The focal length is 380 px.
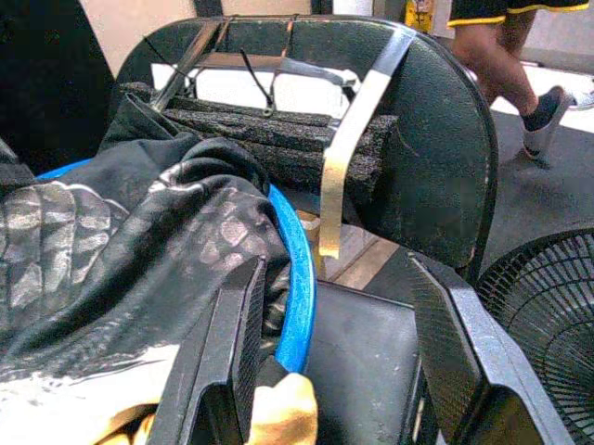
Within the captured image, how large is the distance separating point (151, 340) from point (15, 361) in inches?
1.78

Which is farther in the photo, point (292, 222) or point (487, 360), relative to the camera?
point (292, 222)

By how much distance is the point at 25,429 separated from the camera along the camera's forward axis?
0.424 ft

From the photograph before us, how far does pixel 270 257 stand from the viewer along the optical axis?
8.09 inches

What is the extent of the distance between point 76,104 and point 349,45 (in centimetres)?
31.0

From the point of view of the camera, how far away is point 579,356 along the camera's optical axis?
368mm

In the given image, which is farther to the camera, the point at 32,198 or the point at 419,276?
the point at 32,198

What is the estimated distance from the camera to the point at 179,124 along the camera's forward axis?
311mm

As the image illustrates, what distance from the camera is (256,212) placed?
21.2 cm

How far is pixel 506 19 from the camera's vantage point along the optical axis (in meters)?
0.953

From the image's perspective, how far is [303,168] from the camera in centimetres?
27.2

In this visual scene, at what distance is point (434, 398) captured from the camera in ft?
0.294

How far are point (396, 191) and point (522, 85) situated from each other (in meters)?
0.955

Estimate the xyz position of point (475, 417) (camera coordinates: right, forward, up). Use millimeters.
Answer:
(35, 73, -38)

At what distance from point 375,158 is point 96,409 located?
0.200m

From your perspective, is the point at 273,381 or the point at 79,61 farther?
the point at 79,61

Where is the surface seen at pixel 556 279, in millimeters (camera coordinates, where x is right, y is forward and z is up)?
(254, 369, -58)
